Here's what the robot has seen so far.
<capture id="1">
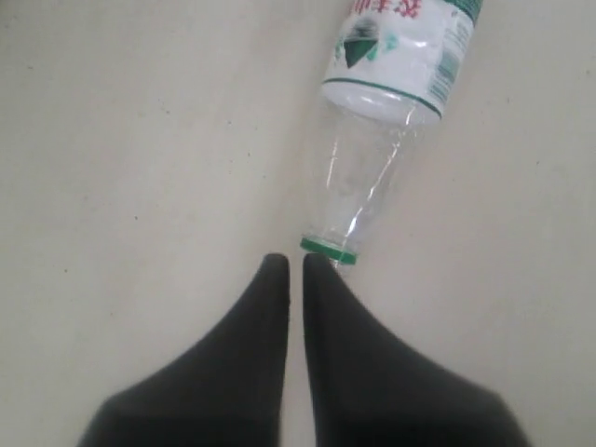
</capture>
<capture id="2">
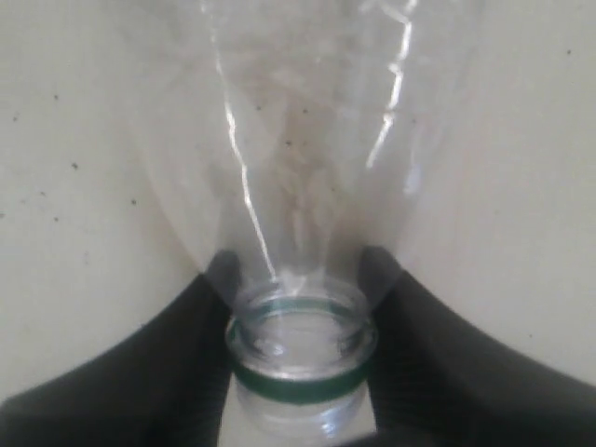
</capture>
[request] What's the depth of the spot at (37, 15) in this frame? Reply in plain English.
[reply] The camera depth at the spot at (37, 15) is 11.6 centimetres.
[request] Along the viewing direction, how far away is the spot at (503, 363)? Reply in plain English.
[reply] The camera is separated from the spot at (503, 363) by 7.0 centimetres.
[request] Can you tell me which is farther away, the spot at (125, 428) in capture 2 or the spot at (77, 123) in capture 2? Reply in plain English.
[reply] Of the spot at (125, 428) in capture 2 and the spot at (77, 123) in capture 2, the more distant from the viewpoint is the spot at (77, 123) in capture 2.
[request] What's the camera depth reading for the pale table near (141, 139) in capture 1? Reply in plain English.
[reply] From the look of it, the pale table near (141, 139) in capture 1 is 30.1 centimetres from the camera.
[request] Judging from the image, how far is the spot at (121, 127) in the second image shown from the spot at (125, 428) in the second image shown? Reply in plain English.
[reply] As the crow flies, the spot at (121, 127) in the second image shown to the spot at (125, 428) in the second image shown is 8.5 centimetres.
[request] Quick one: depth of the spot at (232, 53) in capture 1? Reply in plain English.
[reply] In camera coordinates, the spot at (232, 53) in capture 1 has a depth of 30.1 centimetres.
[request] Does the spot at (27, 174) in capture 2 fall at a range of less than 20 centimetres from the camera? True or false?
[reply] True.
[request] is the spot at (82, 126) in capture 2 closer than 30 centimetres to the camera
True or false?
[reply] True.
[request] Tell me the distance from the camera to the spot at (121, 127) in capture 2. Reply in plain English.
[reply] Seen from the camera, the spot at (121, 127) in capture 2 lies at a depth of 12.0 centimetres.
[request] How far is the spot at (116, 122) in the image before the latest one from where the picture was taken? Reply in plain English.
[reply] The z-distance from the camera to the spot at (116, 122) in the image before the latest one is 30.4 centimetres.
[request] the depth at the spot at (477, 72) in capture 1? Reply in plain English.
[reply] The distance from the camera to the spot at (477, 72) in capture 1 is 28.5 centimetres.
